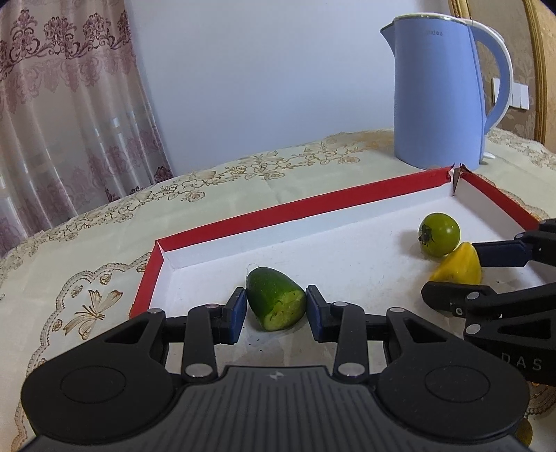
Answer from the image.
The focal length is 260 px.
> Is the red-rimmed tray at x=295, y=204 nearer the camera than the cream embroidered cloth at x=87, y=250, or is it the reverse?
red-rimmed tray
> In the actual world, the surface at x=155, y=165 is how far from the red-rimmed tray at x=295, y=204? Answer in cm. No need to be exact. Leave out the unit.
112
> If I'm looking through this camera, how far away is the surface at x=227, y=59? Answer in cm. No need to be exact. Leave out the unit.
83
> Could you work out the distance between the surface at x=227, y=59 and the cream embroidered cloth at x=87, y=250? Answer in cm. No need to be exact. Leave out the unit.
87
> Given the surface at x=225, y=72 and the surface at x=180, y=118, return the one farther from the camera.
surface at x=180, y=118
